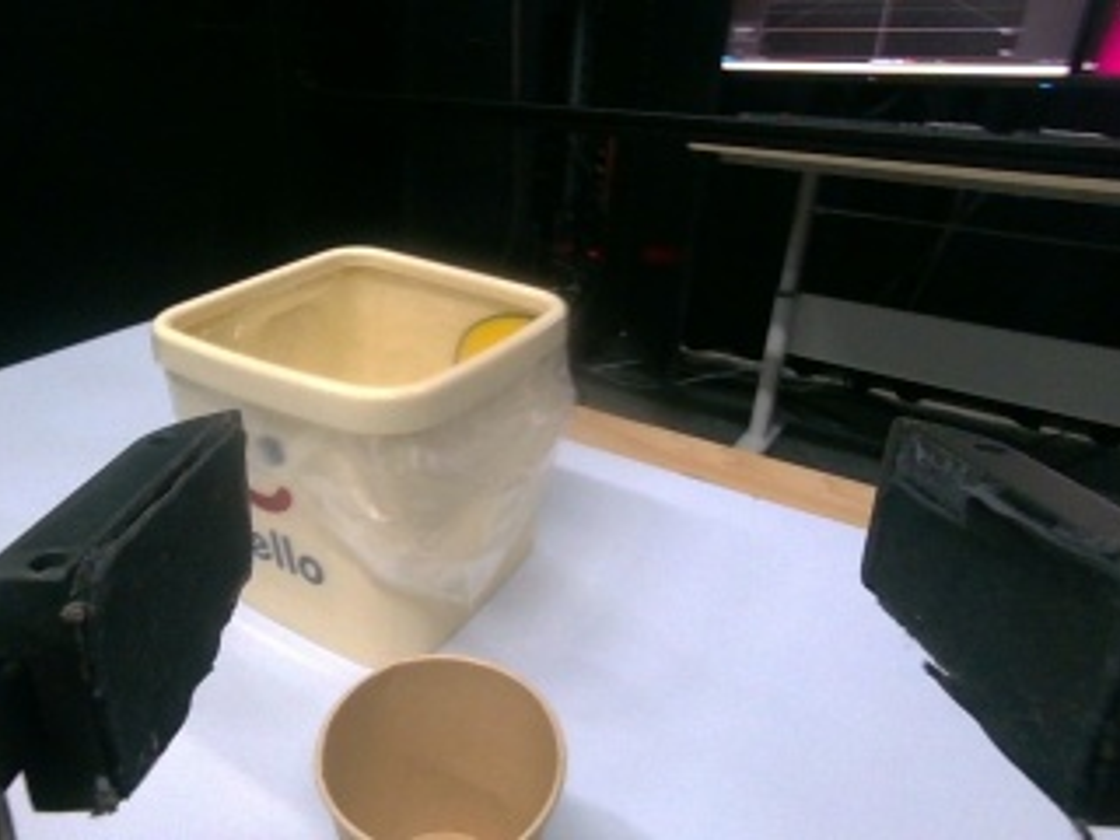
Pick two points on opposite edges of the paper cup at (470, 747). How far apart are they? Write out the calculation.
Physical span ≈ 7.5 cm
Edges: (316, 747), (565, 747)
Span in pixels = 565 - 316 = 249 px
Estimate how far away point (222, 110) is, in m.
1.082
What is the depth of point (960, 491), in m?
0.076
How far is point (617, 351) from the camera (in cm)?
208.0
